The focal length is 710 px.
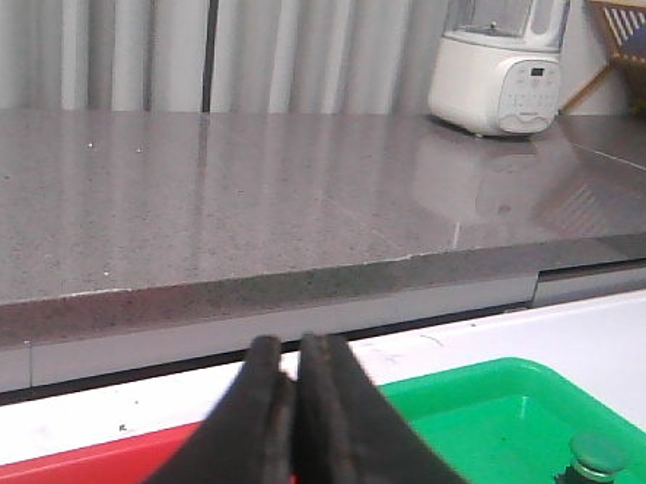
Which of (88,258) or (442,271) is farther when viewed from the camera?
(442,271)

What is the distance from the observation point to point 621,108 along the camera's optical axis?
179.9 centimetres

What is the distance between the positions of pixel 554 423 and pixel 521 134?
80.5cm

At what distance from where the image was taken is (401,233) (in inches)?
32.07

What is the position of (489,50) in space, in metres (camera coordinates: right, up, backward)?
(0.298, 0.344, -1.289)

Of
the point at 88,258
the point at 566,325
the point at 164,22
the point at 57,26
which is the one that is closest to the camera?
the point at 88,258

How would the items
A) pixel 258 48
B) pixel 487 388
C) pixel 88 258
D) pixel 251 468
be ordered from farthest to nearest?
pixel 258 48 → pixel 487 388 → pixel 88 258 → pixel 251 468

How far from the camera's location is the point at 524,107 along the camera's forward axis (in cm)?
132.1

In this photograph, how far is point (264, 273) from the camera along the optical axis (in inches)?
26.27

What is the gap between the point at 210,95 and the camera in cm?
127.2

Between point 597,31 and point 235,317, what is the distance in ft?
4.364

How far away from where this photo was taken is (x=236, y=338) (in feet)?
2.279

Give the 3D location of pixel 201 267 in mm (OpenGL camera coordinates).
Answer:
(-112, -24, -658)

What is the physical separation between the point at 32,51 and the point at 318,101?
529 millimetres

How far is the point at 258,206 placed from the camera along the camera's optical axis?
833 mm

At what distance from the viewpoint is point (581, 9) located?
1610 mm

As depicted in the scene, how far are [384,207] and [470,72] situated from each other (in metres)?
0.539

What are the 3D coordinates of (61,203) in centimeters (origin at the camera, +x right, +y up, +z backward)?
(-27.9, 4.1, -75.9)

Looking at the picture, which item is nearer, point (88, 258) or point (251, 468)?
point (251, 468)

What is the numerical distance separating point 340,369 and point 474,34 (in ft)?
4.275

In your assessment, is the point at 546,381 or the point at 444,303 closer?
the point at 546,381

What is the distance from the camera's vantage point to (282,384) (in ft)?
0.355

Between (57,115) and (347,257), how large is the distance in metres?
0.609
